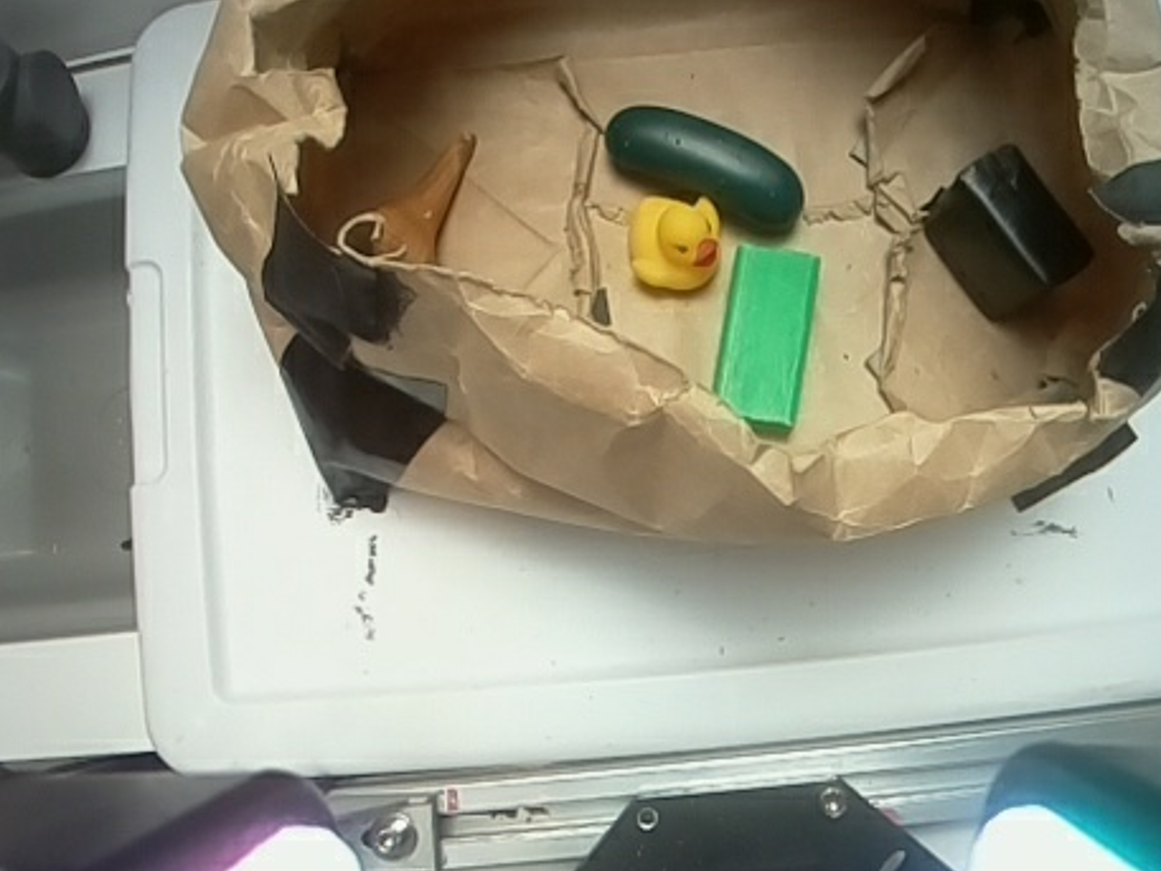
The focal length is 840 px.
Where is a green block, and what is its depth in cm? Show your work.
Pixel: (768, 333)
Opposite edges: (723, 333), (808, 347)
Apparent size = sqrt((808 - 723)^2 + (347 - 333)^2) = 86 px
Real size: about 2.9 cm
Depth = focal length * real size / apparent size = 840 * 2.9 / 86 = 28.3 cm
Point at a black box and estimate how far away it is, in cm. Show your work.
Pixel: (1012, 229)
Opposite edges: (957, 174), (1045, 293)
Apparent size = sqrt((1045 - 957)^2 + (293 - 174)^2) = 148 px
Real size: about 4.6 cm
Depth = focal length * real size / apparent size = 840 * 4.6 / 148 = 26.1 cm
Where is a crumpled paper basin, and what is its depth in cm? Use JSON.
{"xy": [631, 443], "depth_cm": 18.9}
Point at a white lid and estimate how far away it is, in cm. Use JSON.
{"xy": [631, 643], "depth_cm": 28.9}
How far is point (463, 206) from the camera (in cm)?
30.3
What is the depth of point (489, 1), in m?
0.298
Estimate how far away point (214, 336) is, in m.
0.302
